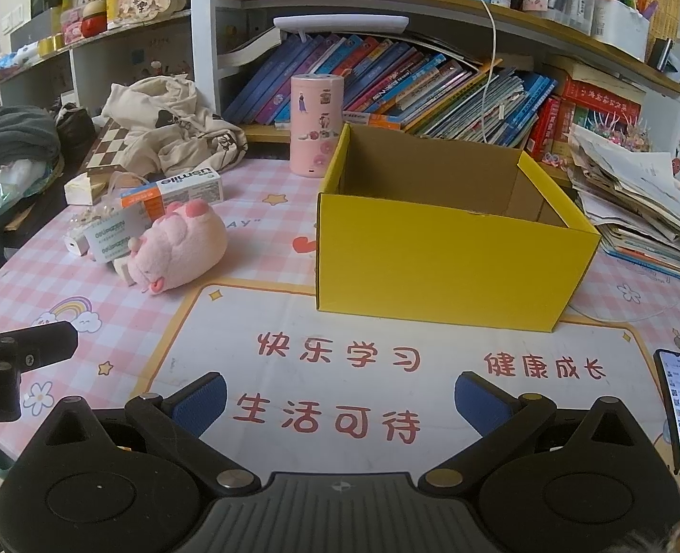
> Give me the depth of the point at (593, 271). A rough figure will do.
About 41 cm.
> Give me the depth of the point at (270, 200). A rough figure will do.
About 50 cm.
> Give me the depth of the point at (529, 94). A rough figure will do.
About 56 cm.
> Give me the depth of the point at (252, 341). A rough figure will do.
About 30 cm.
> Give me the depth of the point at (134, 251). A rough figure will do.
About 31 cm.
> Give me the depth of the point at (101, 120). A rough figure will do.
About 58 cm.
